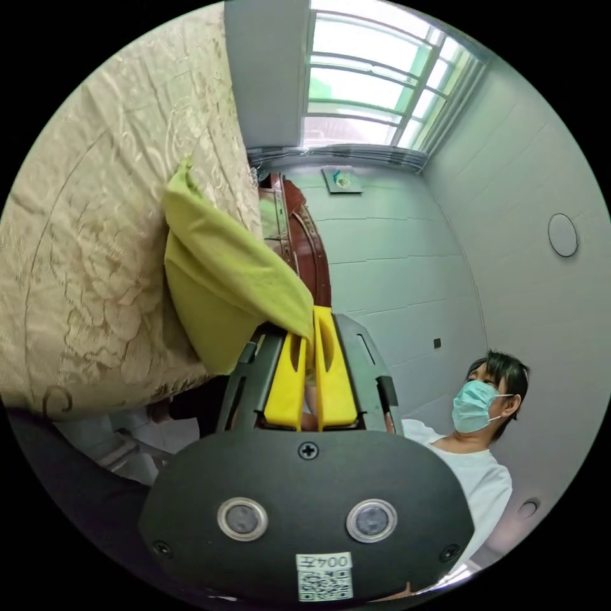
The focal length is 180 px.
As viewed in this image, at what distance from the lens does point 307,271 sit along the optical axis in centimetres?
219.0

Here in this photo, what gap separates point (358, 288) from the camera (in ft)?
7.552

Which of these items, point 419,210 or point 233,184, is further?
point 419,210

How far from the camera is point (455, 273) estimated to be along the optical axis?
252.2cm

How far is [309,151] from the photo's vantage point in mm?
2408

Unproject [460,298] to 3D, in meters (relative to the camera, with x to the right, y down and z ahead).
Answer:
(2.632, -0.201, 2.440)

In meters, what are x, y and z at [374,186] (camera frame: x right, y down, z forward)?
(1.210, -2.288, 2.716)

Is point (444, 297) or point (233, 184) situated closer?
point (233, 184)

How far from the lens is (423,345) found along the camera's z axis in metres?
2.244

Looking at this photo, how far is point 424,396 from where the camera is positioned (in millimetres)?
2124

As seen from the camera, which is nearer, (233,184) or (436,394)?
(233,184)

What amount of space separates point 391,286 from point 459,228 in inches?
88.75

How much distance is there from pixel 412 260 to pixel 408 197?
4.903 ft

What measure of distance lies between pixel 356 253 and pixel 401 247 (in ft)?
2.660

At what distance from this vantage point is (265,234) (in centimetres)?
196.5

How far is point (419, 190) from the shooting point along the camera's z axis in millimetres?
2856

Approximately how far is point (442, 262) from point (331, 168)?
262.7 centimetres

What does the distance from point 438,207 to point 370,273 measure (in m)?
2.609

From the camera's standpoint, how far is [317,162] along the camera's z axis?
2679 millimetres

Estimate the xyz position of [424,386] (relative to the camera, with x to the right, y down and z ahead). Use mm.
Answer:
(1691, 1114, 2149)

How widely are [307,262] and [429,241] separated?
2.242m
